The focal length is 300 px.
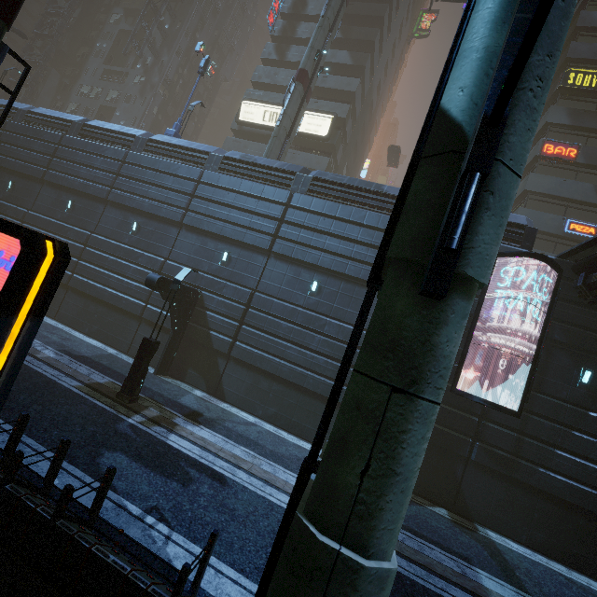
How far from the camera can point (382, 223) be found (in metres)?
15.2

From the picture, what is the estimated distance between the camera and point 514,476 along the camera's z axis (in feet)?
40.1

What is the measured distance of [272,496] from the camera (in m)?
8.87

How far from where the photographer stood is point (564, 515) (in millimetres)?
11820

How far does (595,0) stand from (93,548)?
44.8 m

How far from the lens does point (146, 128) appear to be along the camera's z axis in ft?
133

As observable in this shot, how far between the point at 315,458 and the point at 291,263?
1351 cm

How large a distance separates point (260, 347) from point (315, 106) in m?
27.3

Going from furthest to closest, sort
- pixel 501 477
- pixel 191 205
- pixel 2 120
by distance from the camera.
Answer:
pixel 191 205, pixel 501 477, pixel 2 120

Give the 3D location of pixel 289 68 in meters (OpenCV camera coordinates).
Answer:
(-0.99, -25.76, 33.44)

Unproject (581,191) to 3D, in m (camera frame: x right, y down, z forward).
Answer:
(21.16, -7.98, 22.31)

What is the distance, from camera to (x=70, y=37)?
4303cm

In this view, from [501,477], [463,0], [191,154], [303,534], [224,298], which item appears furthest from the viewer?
[463,0]

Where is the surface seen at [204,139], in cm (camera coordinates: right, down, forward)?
(-2375, -4029, 7562)

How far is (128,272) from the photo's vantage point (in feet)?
59.1

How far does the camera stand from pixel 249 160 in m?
18.2

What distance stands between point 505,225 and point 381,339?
4.15ft

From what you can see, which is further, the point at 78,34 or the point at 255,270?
the point at 78,34

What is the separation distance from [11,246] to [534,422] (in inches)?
1260

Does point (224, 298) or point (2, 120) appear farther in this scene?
point (224, 298)

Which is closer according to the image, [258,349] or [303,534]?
[303,534]

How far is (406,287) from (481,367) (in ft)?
45.0

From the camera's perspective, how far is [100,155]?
2023cm
